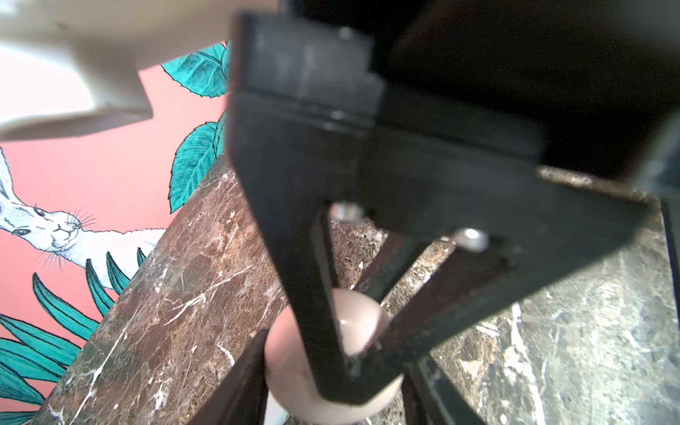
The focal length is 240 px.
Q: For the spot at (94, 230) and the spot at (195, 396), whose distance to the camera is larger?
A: the spot at (94, 230)
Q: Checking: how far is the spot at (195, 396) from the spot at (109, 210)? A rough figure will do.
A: 38 cm
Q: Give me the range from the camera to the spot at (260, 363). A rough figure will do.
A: 8 cm
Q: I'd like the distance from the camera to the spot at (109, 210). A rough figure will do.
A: 47 cm
